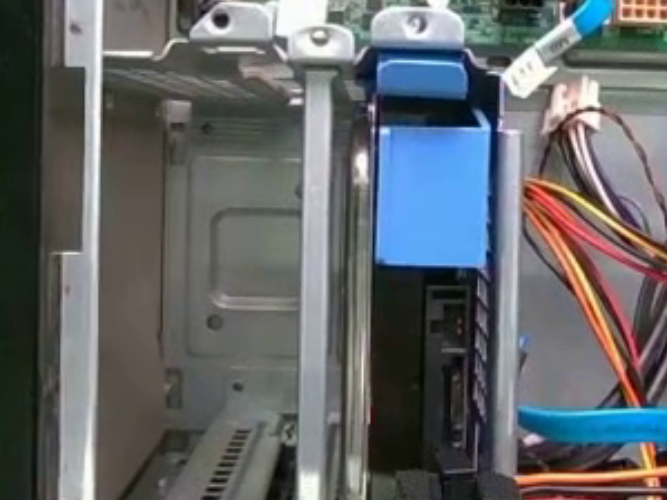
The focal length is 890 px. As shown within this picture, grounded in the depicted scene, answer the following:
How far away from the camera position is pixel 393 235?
165mm

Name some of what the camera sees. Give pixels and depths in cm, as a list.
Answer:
- disk (431, 291): 17.1 cm

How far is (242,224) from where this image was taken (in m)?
0.323

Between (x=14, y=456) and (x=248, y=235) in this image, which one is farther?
(x=248, y=235)

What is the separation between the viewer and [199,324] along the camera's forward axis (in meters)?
0.327

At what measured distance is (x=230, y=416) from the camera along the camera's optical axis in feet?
1.068

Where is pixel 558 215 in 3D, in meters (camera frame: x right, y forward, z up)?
(0.067, 0.256, 0.010)

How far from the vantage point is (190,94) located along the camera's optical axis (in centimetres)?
28.8

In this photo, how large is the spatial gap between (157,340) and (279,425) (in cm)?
5.1

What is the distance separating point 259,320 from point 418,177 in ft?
0.565

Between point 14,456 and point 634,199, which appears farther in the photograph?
point 634,199

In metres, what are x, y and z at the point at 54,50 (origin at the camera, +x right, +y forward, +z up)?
(-0.047, 0.152, 0.034)

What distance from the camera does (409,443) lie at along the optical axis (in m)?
0.174

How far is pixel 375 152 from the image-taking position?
0.167 metres

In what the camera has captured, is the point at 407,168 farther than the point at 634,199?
No

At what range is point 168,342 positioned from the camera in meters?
0.327

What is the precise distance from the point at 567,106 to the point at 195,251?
0.142 metres

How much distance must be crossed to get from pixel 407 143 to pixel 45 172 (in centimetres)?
6.3
